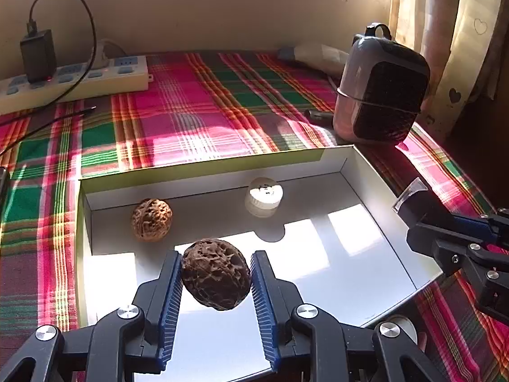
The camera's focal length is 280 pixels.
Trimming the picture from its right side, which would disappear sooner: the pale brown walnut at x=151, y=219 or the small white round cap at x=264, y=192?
the small white round cap
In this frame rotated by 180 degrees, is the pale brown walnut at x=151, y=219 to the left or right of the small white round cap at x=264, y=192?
right
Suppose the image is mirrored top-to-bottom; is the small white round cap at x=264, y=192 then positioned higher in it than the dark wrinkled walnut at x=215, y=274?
no
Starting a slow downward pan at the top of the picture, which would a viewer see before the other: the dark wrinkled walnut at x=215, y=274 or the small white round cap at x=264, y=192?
the small white round cap
